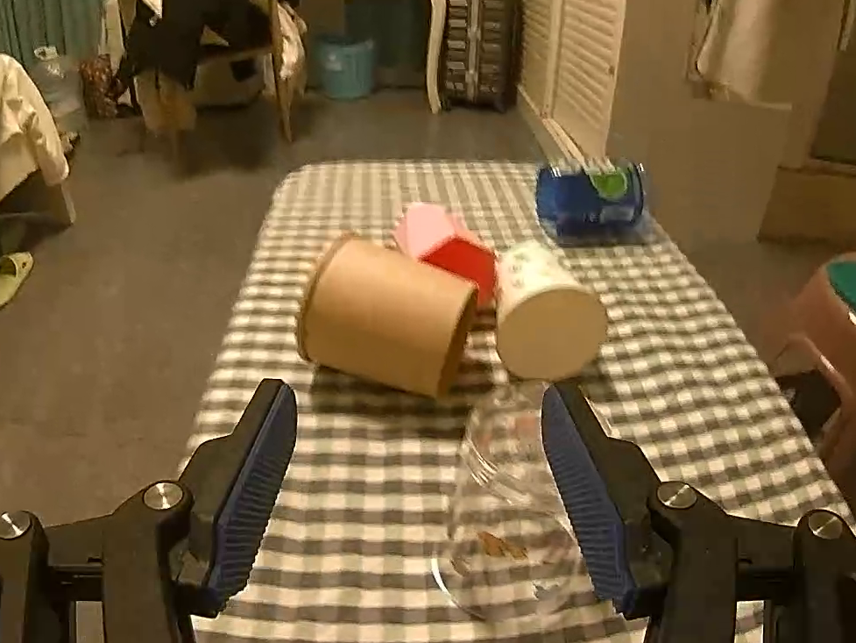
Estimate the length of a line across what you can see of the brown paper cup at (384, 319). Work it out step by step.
True size ~ 7.5 cm
Endpoints: (365, 378), (406, 256)
Size in pixels = sqrt((406 - 365)**2 + (378 - 256)**2) = 129 px
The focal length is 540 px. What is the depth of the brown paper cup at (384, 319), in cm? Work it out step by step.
Depth = focal length * true size / size in pixels = 540 * 7.5 / 129 = 31.4 cm
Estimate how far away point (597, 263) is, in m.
0.457
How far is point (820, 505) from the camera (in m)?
0.229
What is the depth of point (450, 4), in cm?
219.4
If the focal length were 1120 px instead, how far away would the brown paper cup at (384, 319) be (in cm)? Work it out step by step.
Depth = focal length * true size / size in pixels = 1120 * 7.5 / 129 = 65.1 cm
